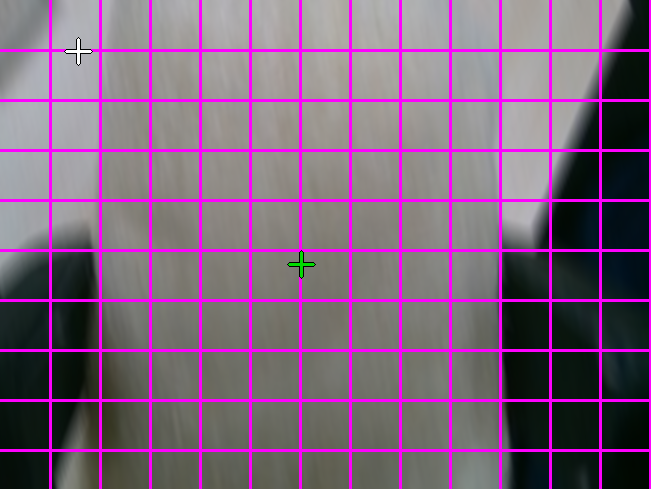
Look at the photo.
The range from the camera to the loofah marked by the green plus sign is 7.3 centimeters.
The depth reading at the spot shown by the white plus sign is 15.9 centimeters.
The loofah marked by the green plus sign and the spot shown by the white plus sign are 12.5 centimeters apart.
